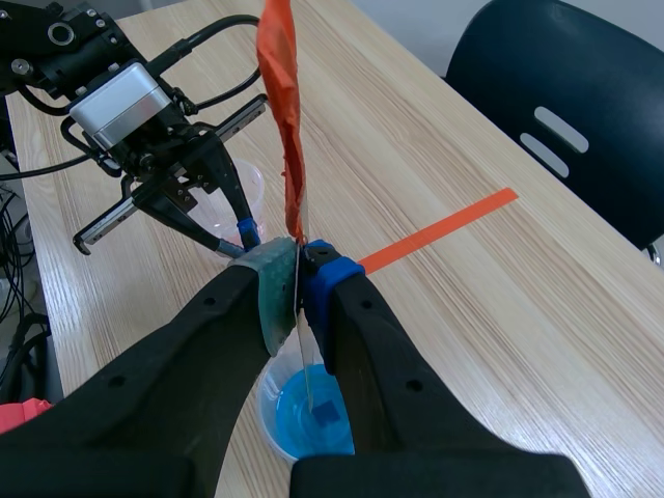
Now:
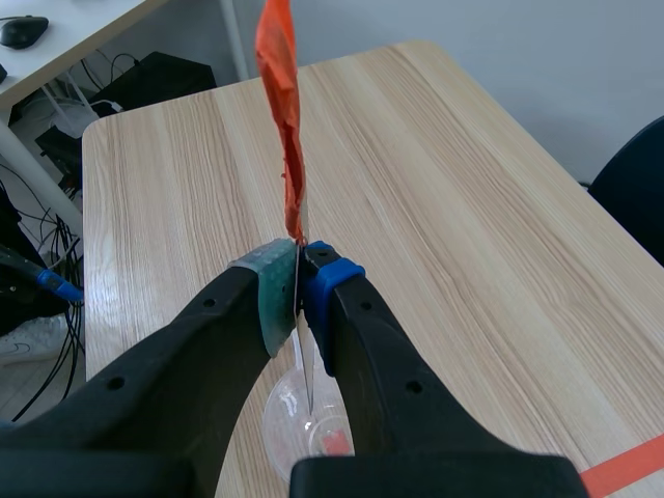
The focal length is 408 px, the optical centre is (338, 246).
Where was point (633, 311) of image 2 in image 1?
[456, 140]
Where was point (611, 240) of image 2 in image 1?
[445, 97]
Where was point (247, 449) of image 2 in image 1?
[168, 254]
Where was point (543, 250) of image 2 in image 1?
[393, 108]
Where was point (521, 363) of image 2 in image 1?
[373, 178]
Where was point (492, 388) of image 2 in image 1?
[351, 195]
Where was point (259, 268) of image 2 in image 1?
on the gripper
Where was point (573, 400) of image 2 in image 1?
[409, 196]
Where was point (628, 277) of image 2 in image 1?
[454, 119]
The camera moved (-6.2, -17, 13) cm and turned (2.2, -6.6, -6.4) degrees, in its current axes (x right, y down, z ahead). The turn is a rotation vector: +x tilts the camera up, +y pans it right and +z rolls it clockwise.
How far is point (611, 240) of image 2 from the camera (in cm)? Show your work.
Same point in image 1: (445, 97)
Lens distortion: small
Without the rotation = (445, 97) rotated by (-2.2, 6.6, 6.4) degrees = (511, 125)
Parallax in y = 125 - 240 = -115 px
Pixels from centre = 125 - 246 = -121 px
Depth = (focal length * move down - pixels from centre * move ahead) / parallax = (408 * (-17) - (-121) * 13) / (-115) = (-6936 - (-1573)) / (-115) = -5363 / (-115) = 46.6 cm
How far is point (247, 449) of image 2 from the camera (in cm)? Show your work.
Same point in image 1: (168, 254)
Lens distortion: small
Without the rotation = (168, 254) rotated by (-2.2, 6.6, 6.4) degrees = (220, 253)
Parallax in y = 253 - 449 = -196 px
Pixels from centre = 253 - 246 = 7 px
Depth = (focal length * move down - pixels from centre * move ahead) / parallax = (408 * (-17) - 7 * 13) / (-196) = (-6936 - 91) / (-196) = -7027 / (-196) = 35.9 cm
